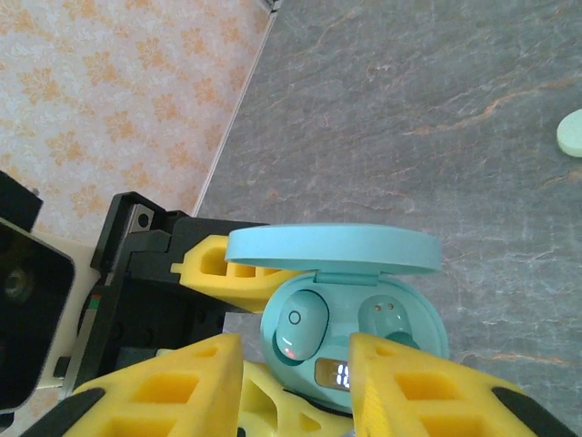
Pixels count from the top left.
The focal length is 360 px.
**Question:** Tell me whether the jaws would still fall short of the blue earbud seen at (304, 318) once pushed 2.9 centimeters along their axis.
**Answer:** no

